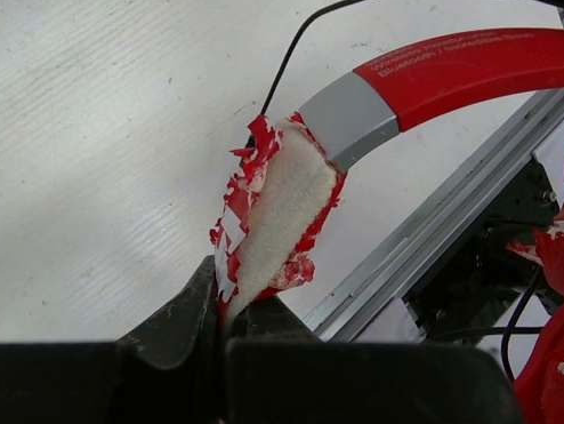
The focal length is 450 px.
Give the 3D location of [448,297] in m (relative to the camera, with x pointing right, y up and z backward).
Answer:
(0.149, -0.077, -0.411)

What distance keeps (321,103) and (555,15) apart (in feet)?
1.59

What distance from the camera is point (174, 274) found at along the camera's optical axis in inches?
11.53

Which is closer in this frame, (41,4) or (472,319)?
(41,4)

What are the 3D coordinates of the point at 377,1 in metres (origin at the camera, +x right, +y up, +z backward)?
(0.073, 0.163, -0.353)

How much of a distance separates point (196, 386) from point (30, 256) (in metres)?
0.22

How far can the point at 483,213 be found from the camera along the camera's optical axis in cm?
42.4

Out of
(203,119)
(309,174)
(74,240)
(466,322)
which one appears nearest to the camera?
(309,174)

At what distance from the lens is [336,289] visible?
0.36m

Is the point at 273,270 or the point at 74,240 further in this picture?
the point at 74,240

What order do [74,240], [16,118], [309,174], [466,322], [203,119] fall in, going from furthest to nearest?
[466,322] → [203,119] → [74,240] → [16,118] → [309,174]

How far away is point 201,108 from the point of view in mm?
292

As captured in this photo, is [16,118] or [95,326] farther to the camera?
[95,326]

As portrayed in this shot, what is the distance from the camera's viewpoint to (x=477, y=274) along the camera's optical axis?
423 mm

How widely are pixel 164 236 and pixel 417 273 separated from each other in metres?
0.23

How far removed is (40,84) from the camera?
0.24m

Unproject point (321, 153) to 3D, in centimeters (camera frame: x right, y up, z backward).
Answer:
(0.7, 1.1, -8.6)

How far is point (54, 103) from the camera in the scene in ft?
0.81

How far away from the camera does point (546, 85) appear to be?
3.51 inches

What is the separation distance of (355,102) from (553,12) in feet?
1.58

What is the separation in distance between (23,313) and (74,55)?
0.502ft

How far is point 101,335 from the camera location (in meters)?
0.27

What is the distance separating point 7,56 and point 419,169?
31.3 cm
